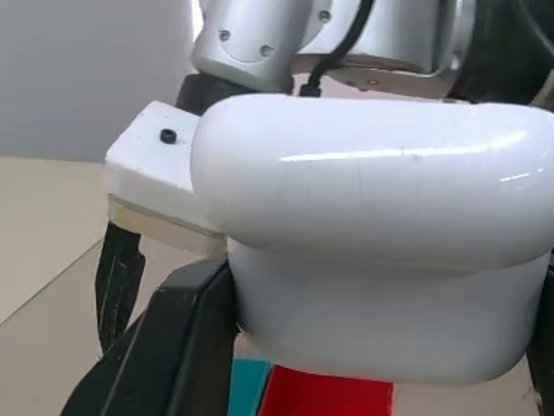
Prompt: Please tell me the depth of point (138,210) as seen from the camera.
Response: The depth is 9.0 inches.

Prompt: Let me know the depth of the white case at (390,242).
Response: Maybe 2.9 inches.

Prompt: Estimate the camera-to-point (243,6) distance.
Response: Approximately 10.3 inches.

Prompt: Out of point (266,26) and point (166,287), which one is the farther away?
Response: Point (266,26) is the more distant one.

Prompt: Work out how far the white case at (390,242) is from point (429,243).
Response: Roughly 0.2 inches.

